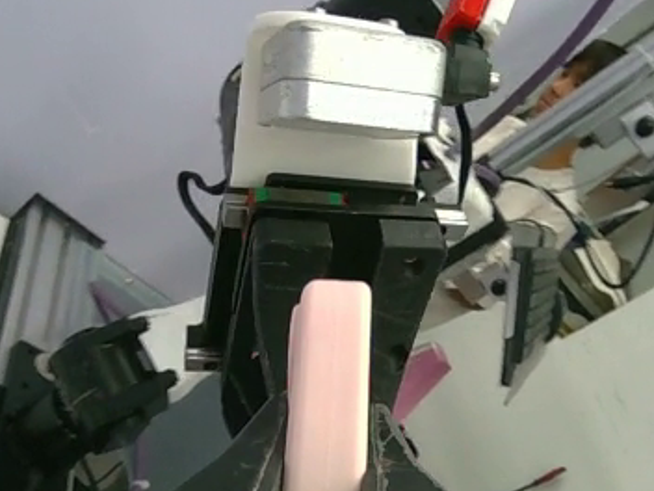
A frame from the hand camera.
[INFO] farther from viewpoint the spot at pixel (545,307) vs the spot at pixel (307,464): The spot at pixel (545,307)
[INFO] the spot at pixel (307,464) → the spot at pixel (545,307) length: 802 mm
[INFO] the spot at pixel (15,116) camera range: 749 mm
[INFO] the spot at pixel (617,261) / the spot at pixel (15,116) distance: 2525 mm
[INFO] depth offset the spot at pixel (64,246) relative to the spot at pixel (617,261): -2014 mm
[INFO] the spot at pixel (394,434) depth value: 118 mm
